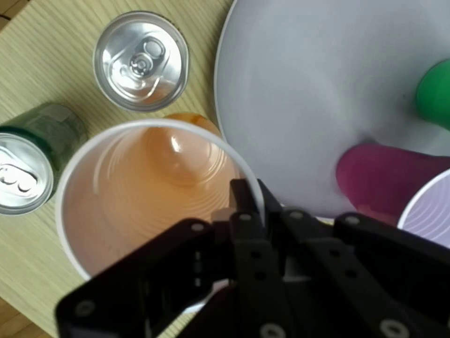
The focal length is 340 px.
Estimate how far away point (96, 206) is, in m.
0.19
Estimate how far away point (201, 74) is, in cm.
29.8
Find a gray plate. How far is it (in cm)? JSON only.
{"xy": [324, 61], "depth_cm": 29.7}
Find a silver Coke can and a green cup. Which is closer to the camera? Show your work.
Silver Coke can: pixel (140, 52), depth ≈ 19.6 cm
Green cup: pixel (449, 97), depth ≈ 27.1 cm
Compare the depths: 19.6 < 27.1
Closer to the camera: silver Coke can
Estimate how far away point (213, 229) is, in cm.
12.4
